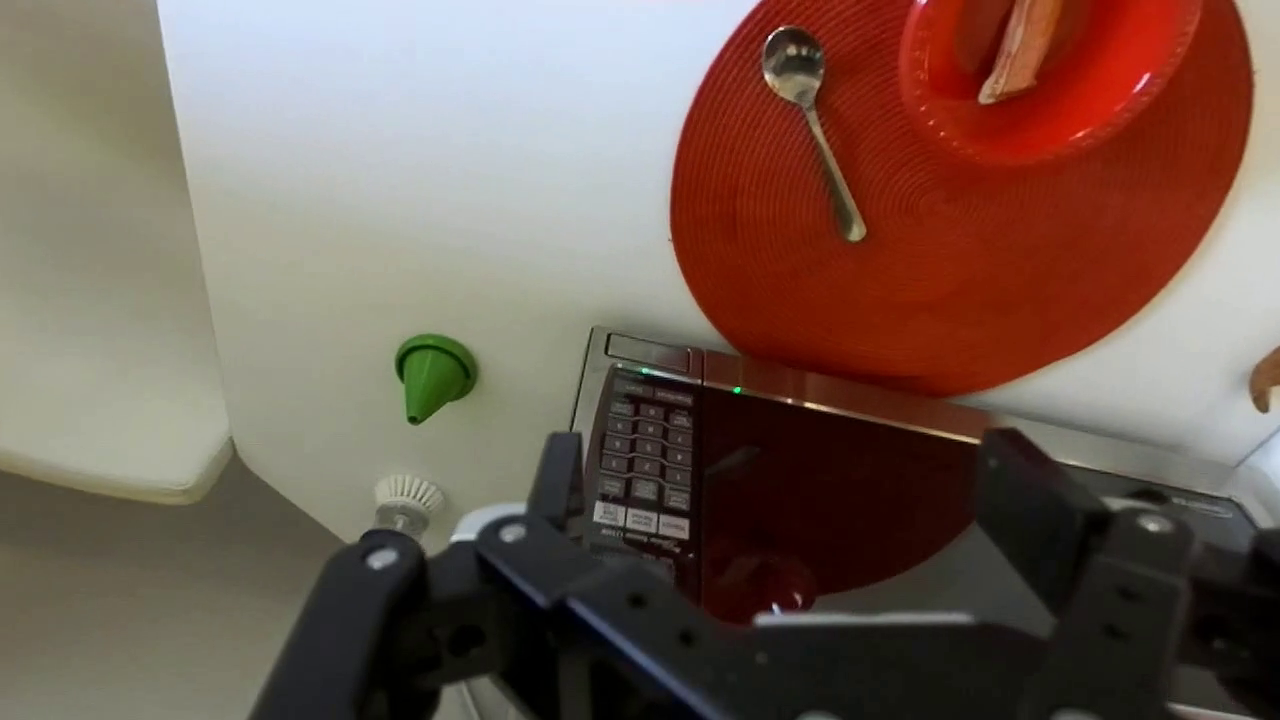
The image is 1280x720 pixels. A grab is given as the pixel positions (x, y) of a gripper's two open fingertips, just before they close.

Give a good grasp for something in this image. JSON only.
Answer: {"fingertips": [[394, 365], [466, 413]]}

